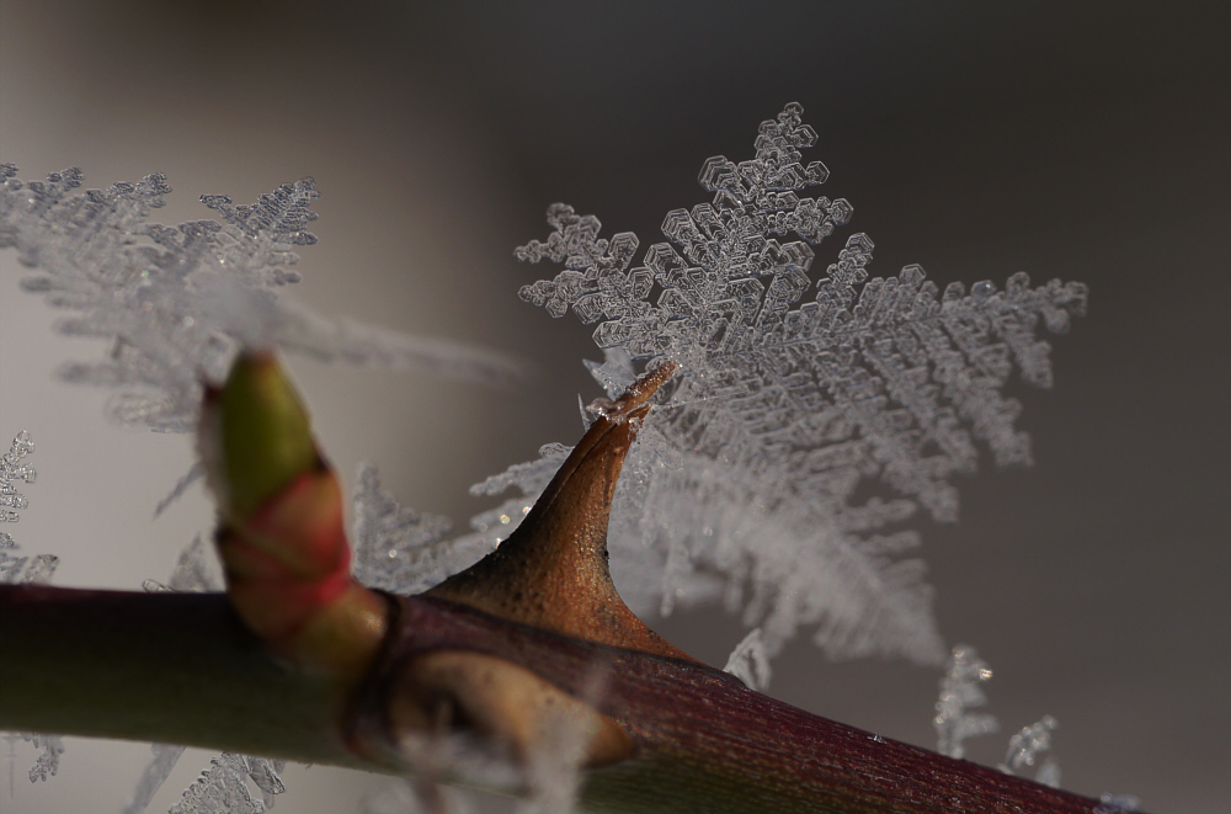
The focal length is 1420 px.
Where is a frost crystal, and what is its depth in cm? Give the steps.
Position in the image: (797, 395)
Opposite edges: (678, 213), (939, 656)
Apparent size = √((939 − 678)² + (656 − 213)²) = 514 px
Physical size ≈ 1.4 cm
Depth = focal length × physical size ÷ apparent size = 1420 × 1.4 ÷ 514 = 3.9 cm
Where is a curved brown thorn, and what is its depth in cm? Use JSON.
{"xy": [570, 542], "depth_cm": 2.9}
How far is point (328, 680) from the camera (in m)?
0.03
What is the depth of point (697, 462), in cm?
3.8
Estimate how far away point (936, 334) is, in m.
0.04
